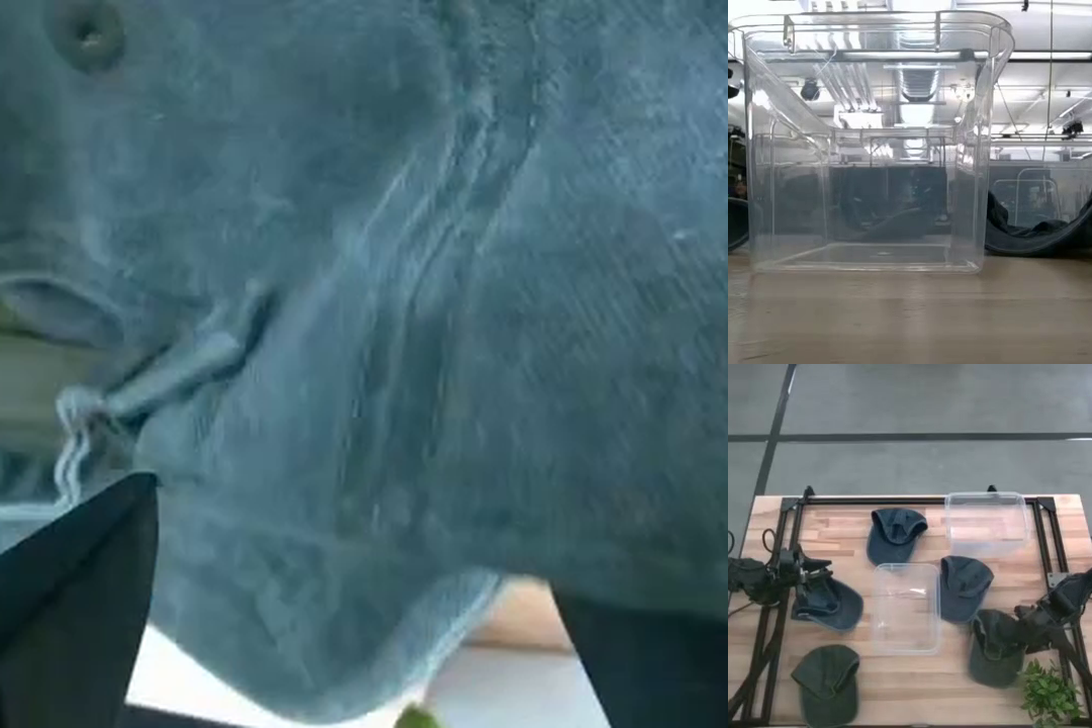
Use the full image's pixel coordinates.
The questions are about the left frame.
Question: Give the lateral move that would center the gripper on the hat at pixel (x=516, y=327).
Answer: 1.7 cm to the right to line up with the hat at pixel (x=516, y=327).

